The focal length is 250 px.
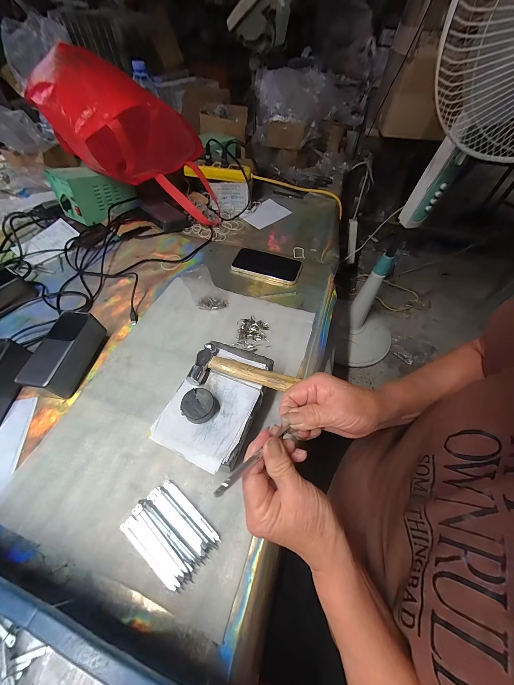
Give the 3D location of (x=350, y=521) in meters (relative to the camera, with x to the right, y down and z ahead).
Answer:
(0.108, 0.208, 0.287)

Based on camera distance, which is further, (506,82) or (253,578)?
(506,82)

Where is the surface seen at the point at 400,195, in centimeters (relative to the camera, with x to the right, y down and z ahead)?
(68.2, -70.0, 117.5)

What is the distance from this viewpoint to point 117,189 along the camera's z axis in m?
0.584

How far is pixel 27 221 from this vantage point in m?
0.603

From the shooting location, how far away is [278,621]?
0.910ft

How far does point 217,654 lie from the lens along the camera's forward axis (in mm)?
235

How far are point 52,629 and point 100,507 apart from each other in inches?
4.44

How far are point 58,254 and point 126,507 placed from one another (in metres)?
0.539

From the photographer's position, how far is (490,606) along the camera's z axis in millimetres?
148

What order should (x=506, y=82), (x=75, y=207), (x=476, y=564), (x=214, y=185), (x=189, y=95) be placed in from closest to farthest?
(x=476, y=564), (x=506, y=82), (x=75, y=207), (x=214, y=185), (x=189, y=95)

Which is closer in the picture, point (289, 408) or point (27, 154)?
point (289, 408)

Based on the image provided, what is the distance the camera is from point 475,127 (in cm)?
39.9

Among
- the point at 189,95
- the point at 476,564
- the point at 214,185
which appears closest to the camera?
the point at 476,564

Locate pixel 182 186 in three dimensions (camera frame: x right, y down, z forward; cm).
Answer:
(-20.4, -42.7, 67.7)

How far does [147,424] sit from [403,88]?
996mm

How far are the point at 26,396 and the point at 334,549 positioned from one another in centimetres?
45.2

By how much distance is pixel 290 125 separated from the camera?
71.1 cm

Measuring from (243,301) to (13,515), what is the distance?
1.413 ft

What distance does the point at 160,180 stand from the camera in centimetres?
58.1

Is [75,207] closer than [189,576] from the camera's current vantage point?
No

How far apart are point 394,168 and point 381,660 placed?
1352mm

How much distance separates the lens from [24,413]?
1.183ft
